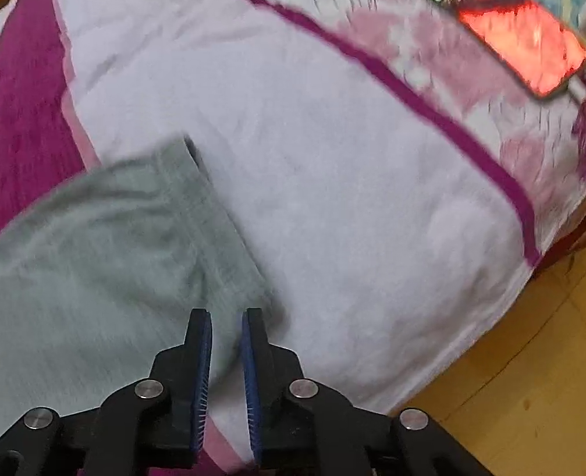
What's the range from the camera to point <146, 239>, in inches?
Around 7.3 in.
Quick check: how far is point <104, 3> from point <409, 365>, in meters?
0.568 m or so.
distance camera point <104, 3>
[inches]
15.3 in.
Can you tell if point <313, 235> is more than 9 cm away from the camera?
Yes
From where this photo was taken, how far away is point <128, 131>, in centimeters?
24.2 cm or so.
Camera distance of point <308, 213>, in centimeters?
The depth is 18.5 cm.
